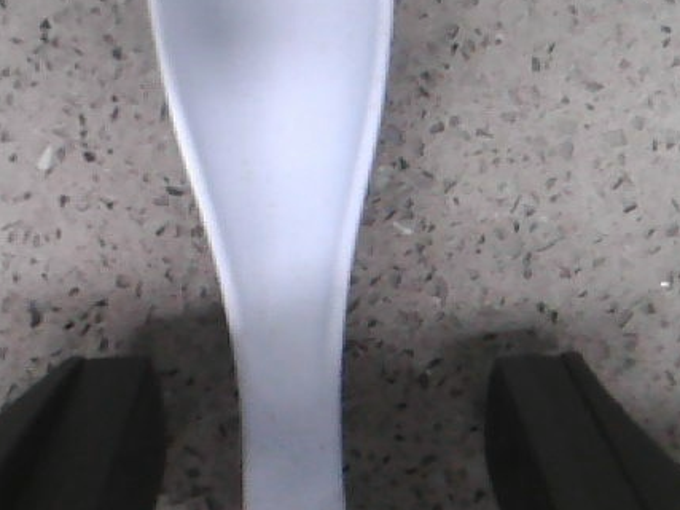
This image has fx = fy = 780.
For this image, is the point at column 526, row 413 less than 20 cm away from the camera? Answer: yes
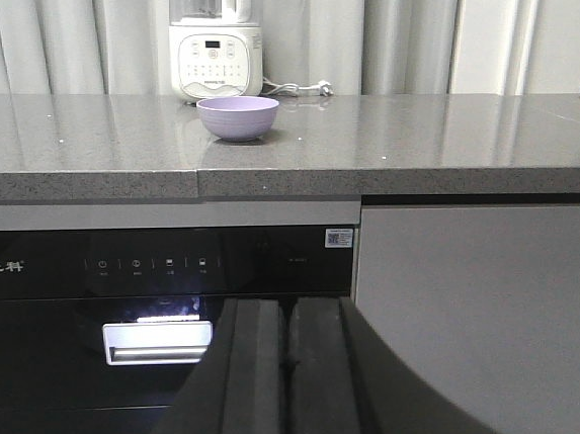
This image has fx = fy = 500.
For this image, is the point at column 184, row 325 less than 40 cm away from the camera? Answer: no
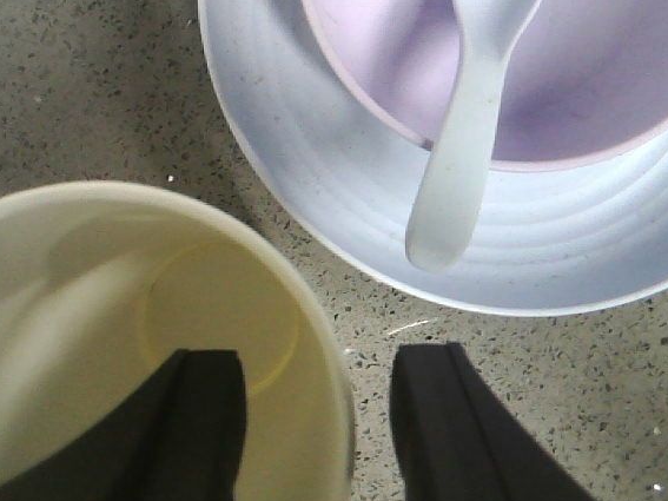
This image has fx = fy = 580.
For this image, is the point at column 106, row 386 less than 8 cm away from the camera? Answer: no
